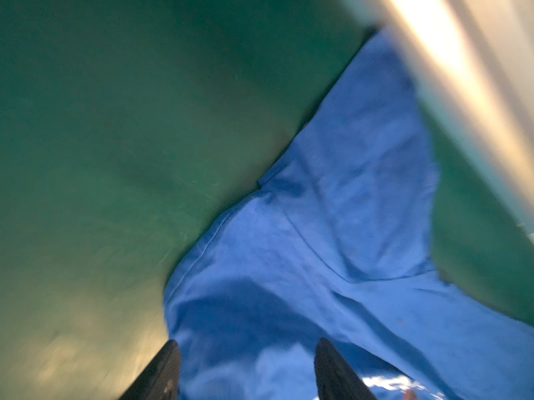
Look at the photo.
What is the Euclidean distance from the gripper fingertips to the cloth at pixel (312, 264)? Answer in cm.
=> 11.1
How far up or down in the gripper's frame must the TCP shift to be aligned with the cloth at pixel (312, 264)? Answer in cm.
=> 3.6 down
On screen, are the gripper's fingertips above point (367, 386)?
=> yes
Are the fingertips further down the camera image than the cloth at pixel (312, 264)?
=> yes
